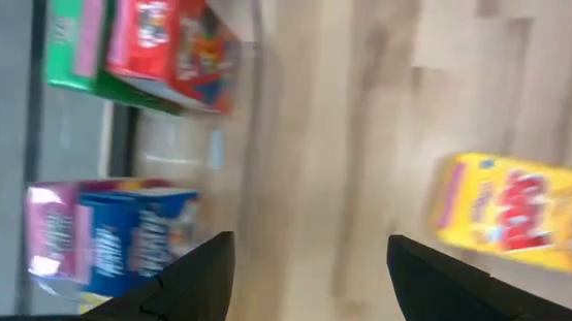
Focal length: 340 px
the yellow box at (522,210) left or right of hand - right
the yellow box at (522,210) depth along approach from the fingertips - 13.0 centimetres
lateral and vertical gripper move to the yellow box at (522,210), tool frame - right: 16.8 centimetres and down: 4.3 centimetres
